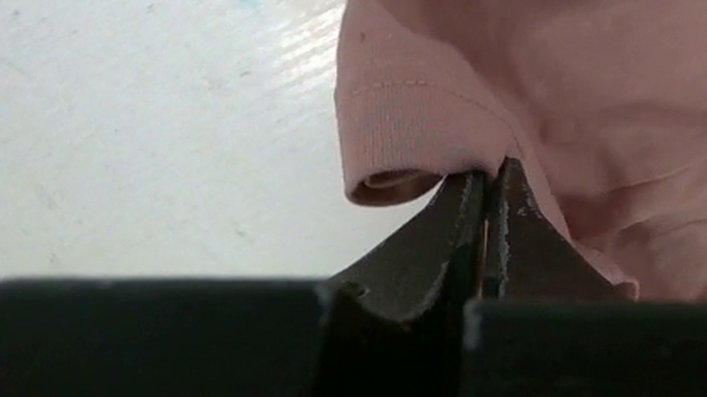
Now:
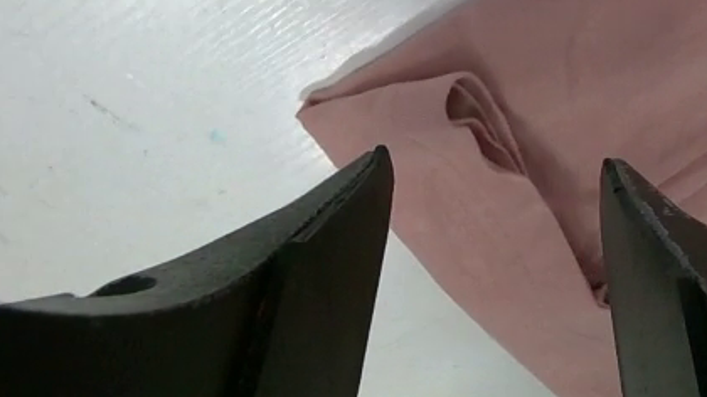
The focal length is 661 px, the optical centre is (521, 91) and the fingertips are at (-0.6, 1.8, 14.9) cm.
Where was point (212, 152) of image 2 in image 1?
[239, 19]
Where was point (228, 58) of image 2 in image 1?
out of view
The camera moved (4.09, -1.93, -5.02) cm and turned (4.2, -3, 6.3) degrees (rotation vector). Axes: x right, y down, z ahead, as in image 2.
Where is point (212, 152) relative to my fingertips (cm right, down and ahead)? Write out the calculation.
Match in image 1: (239, 19)
Lens distortion: small
With the camera's turn undone = (239, 19) rotated by (-4.2, 3, -6.3) degrees = (277, 97)
Parallax in x = 277 − 212 = 65 px
Pixels from centre = 277 − 521 = -244 px
Depth = (focal length × move right − pixels from centre × move ahead) / parallax = (661 × 4.09 − (-244) × (-5.02)) / 65 = (2703.49 − 1224.88) / 65 = 1478.61 / 65 = 22.7 cm
Right of the camera = (x − centre x) × depth / focal length = (212 − 521) × 22.7 / 661 = -10.6 cm
Down from the camera = (y − centre y) × depth / focal length = (152 − 91) × 22.7 / 661 = 2.1 cm
Offset = (right, down, depth) − fingertips = (-10.6, 2.1, 22.7) − (-0.6, 1.8, 14.9) = (-10.0, 0.3, 7.8) cm
If I closed now, would that point be between the fingertips? no
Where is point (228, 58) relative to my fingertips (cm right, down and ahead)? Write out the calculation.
Match in image 1: out of view, so can't triangulate
Depth ≈ 20.9 cm
Right of the camera = (x − centre x) × depth / focal length = (228 − 521) × 20.9 / 661 = -9.3 cm
Down from the camera = (y − centre y) × depth / focal length = (58 − 91) × 20.9 / 661 = -1.0 cm
Offset = (right, down, depth) − fingertips = (-9.3, -1.0, 20.9) − (-0.6, 1.8, 14.9) = (-8.7, -2.8, 6.0) cm
If I closed now, would that point be between the fingertips? no
